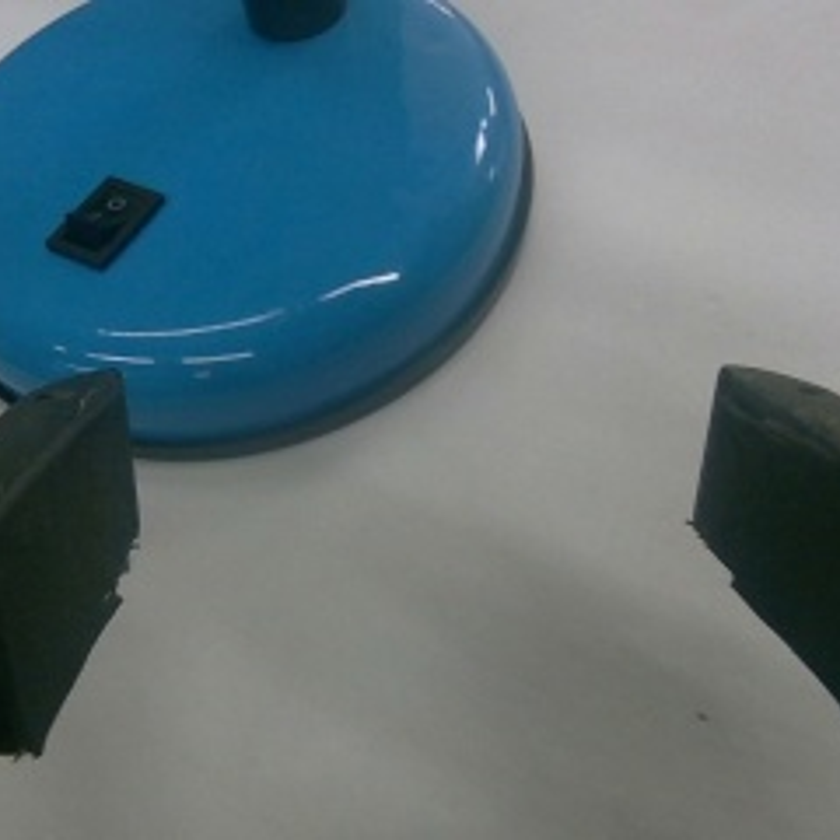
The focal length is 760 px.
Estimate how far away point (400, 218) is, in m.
0.149
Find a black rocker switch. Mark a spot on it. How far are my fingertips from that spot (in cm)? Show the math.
Where the fingertips would meet: at (423, 463), depth ≈ 11.2 cm
Black rocker switch: at (103, 222), depth ≈ 15.2 cm
Ahead = object depth - fingertip depth = 15.2 - 11.2 = 4.0 cm
Right of the fingertips ≈ -6.1 cm
Down from the fingertips ≈ -4.6 cm
Distance = √(ahead² + right² + down²) = √(4.0² + (-6.1)² + (-4.6)²) = 8.6 cm
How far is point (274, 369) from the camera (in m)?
0.141
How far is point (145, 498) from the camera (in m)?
0.150
